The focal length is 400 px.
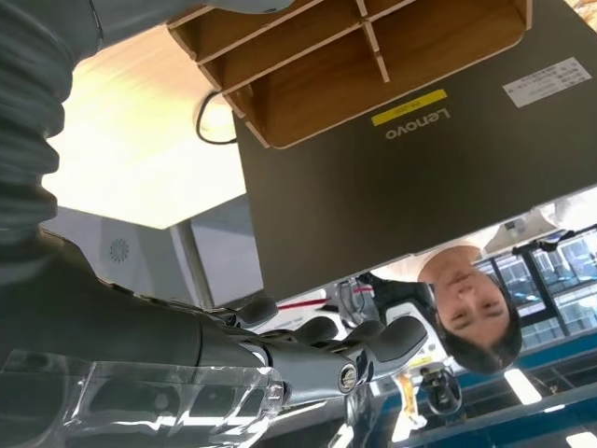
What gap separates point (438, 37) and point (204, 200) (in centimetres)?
53.0

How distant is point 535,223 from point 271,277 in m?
2.878

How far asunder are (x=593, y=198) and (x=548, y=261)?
183.95 inches

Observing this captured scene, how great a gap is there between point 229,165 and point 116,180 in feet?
0.524

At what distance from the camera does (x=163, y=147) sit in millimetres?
528

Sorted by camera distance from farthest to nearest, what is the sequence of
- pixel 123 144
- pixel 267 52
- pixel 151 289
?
pixel 151 289
pixel 123 144
pixel 267 52

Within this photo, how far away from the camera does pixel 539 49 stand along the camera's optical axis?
361 mm

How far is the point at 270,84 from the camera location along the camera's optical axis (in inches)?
12.77

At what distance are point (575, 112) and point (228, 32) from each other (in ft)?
0.941

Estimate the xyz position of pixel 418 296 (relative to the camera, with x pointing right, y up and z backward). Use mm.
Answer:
(641, -386, -2103)

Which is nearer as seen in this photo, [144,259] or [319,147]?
[319,147]

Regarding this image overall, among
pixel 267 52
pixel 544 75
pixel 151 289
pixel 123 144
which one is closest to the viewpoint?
pixel 267 52

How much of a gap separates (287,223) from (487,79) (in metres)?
0.232

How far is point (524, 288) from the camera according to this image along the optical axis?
19.491ft

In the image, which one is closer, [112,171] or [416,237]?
[416,237]

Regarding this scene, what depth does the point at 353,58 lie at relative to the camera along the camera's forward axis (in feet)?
0.993

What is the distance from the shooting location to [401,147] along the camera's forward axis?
0.371 metres

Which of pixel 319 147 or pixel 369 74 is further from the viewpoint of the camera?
pixel 319 147

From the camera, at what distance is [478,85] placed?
1.214 feet

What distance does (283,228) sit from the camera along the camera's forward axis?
0.382 m

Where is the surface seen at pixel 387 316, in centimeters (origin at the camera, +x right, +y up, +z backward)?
(47.9, -49.7, -212.2)

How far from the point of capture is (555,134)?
321mm

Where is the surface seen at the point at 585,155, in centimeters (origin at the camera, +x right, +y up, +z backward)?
(23.0, 5.5, -30.5)
